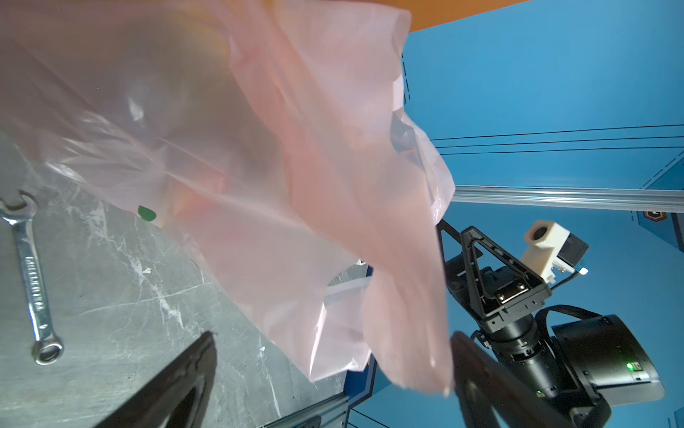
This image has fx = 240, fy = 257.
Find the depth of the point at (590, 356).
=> 249 mm.
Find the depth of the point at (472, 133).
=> 669 mm.
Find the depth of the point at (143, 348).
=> 260 mm.
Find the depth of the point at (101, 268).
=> 225 mm.
